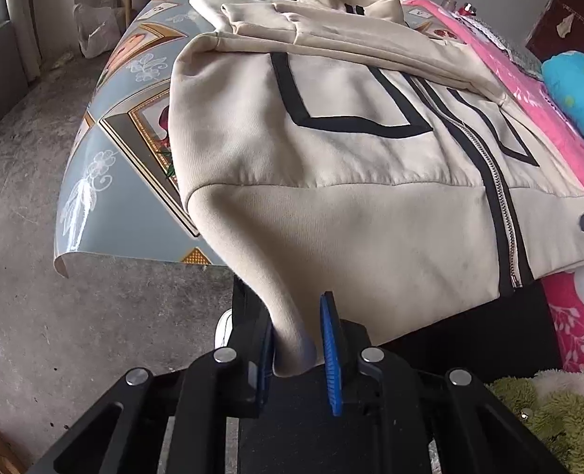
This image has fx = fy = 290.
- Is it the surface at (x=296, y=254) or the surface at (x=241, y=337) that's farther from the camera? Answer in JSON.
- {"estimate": "surface at (x=296, y=254)"}
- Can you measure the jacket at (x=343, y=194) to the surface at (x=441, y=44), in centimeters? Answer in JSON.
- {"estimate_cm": 51.9}
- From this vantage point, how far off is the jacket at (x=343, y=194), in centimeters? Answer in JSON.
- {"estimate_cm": 15.5}
